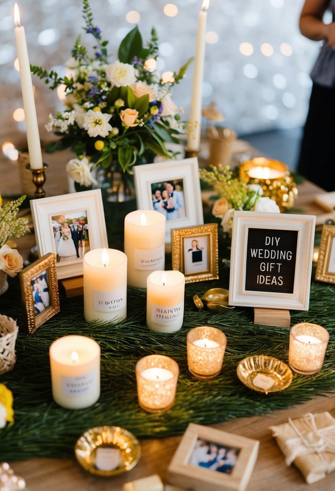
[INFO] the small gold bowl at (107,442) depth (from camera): 104.2 centimeters
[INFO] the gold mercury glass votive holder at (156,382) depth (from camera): 106.9 centimeters
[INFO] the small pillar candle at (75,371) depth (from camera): 106.1 centimeters
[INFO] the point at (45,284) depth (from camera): 123.7 centimeters
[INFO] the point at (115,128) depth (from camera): 136.7 centimeters
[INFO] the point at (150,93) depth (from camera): 136.3 centimeters
